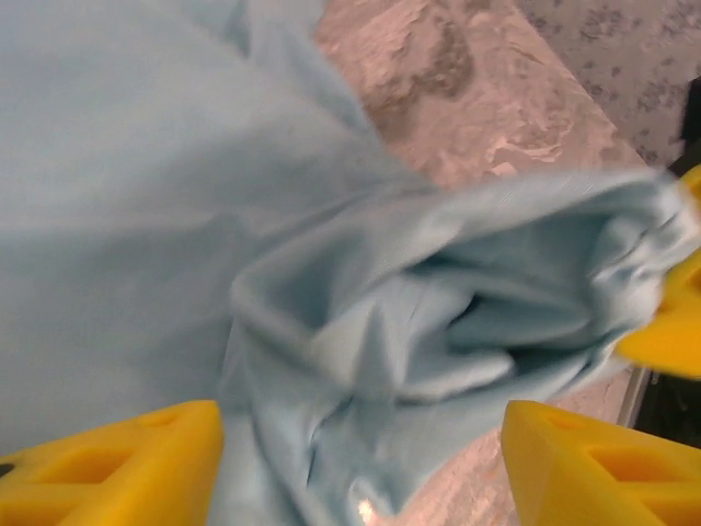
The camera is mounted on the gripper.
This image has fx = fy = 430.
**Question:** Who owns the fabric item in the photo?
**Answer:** The photo can't show who owns it.

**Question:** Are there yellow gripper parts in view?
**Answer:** Yes, there are.

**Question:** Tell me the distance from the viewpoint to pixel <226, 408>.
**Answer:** The camera is 202 millimeters from pixel <226, 408>.

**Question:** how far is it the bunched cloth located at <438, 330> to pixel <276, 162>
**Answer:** Estimated: 155 millimeters.

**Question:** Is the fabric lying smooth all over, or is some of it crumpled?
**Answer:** Some of it is crumpled.

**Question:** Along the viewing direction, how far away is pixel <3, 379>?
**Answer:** The depth is 175 millimeters.

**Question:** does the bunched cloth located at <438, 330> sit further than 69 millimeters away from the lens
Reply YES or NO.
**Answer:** YES

